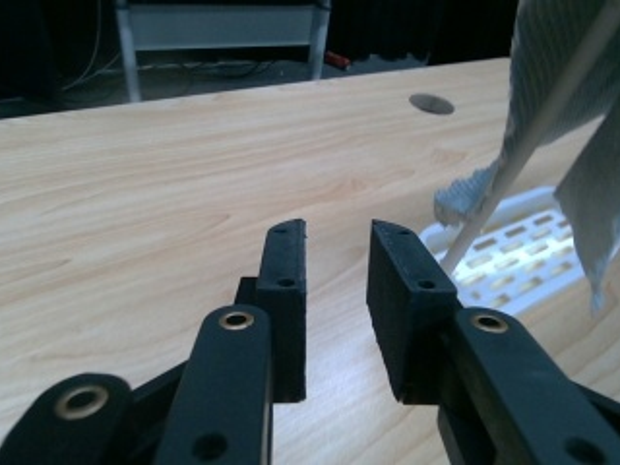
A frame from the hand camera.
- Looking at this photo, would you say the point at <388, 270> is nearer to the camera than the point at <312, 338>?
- Yes.
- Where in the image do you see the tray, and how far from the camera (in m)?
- <514, 256>, 0.270m
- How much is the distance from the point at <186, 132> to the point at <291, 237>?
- approx 0.283m
